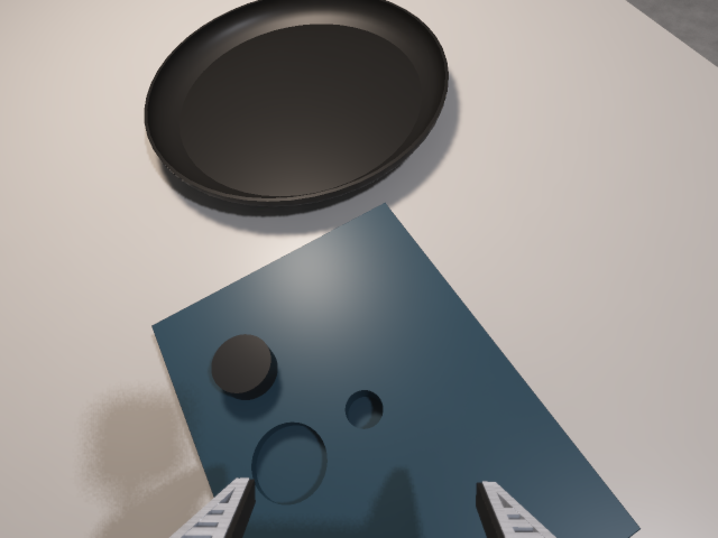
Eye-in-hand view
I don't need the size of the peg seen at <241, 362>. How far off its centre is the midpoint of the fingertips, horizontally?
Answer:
3.8 inches.
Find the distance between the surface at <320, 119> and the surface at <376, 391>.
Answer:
9.6 inches.
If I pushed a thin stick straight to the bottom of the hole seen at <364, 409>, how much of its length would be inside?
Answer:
0.5 inches.
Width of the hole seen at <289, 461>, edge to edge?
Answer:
1.5 inches.
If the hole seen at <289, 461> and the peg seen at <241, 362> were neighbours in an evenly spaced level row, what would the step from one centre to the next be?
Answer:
2.1 inches.
